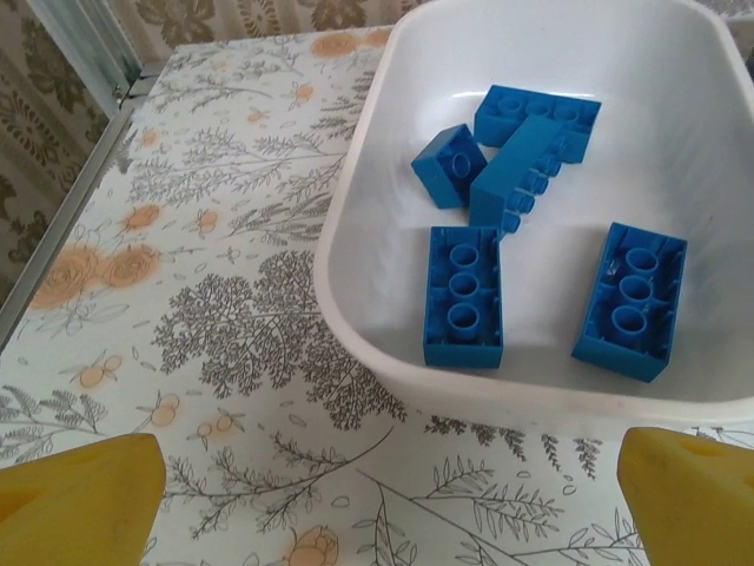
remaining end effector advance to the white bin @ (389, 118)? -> 17.6 cm
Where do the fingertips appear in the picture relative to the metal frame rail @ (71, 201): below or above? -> below
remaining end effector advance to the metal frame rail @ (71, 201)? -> 26.0 cm
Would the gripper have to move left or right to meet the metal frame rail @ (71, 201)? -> left
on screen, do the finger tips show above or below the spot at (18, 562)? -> above
